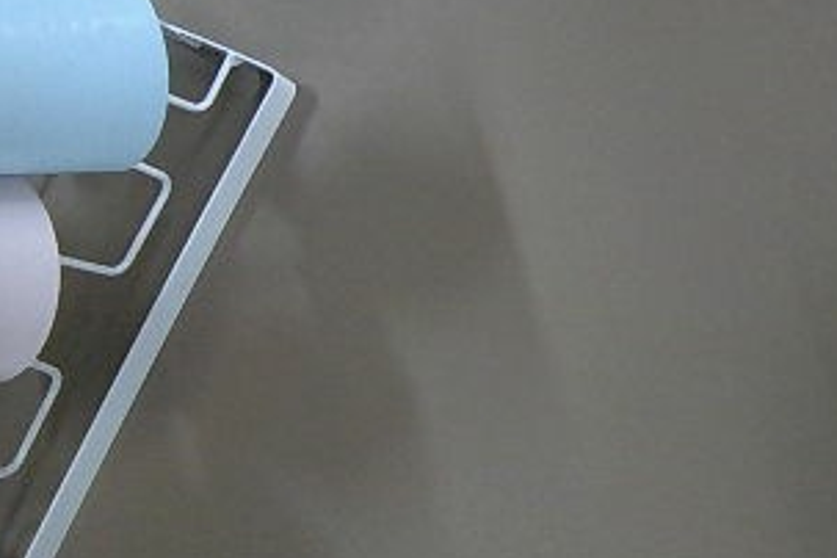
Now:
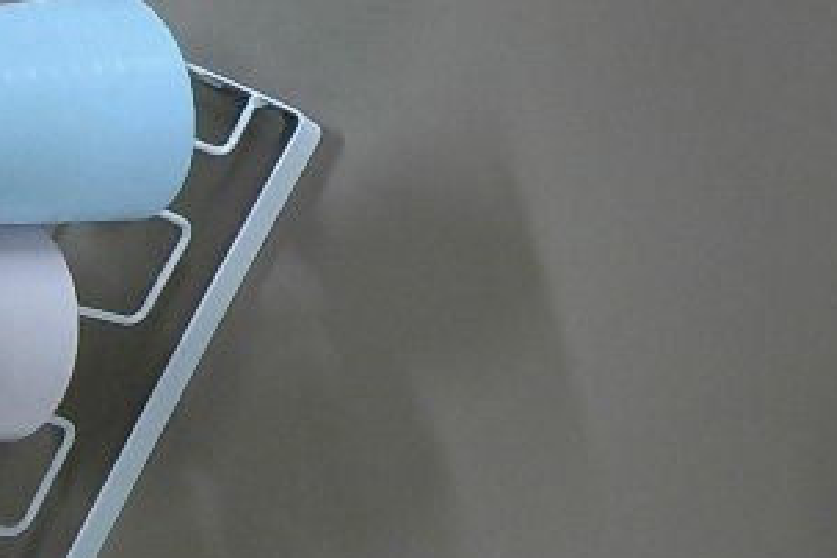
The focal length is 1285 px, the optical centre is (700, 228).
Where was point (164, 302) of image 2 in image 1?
[145, 254]
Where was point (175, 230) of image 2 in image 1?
[155, 184]
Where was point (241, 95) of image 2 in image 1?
[218, 54]
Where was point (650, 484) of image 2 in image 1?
[611, 422]
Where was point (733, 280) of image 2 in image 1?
[690, 226]
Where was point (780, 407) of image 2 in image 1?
[735, 347]
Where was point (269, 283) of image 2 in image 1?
[246, 235]
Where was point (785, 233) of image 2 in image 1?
[741, 181]
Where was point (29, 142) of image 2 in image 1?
[8, 95]
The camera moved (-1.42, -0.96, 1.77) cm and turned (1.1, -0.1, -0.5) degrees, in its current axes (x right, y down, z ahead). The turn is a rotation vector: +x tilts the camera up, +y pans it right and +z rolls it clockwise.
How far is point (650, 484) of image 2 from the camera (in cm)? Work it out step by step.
Match in image 1: (611, 422)
Lens distortion: small
With the camera's turn undone = (611, 422) rotated by (-1.1, 0.1, 0.5) degrees = (611, 447)
Parallax in x = 611 - 650 = -39 px
Pixels from centre = 611 - 700 = -89 px
Depth = (focal length * move right - pixels from centre * move ahead) / parallax = (1285 * (-1.42) - (-89) * 1.77) / (-39) = (-1824.7 - (-157.53)) / (-39) = -1667.17 / (-39) = 42.7 cm
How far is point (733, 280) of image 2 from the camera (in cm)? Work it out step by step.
Match in image 1: (690, 226)
Lens distortion: small
With the camera's turn undone = (690, 226) rotated by (-1.1, 0.1, 0.5) degrees = (692, 251)
Parallax in x = 692 - 733 = -41 px
Pixels from centre = 692 - 700 = -8 px
Depth = (focal length * move right - pixels from centre * move ahead) / parallax = (1285 * (-1.42) - (-8) * 1.77) / (-41) = (-1824.7 - (-14.16)) / (-41) = -1810.54 / (-41) = 44.2 cm
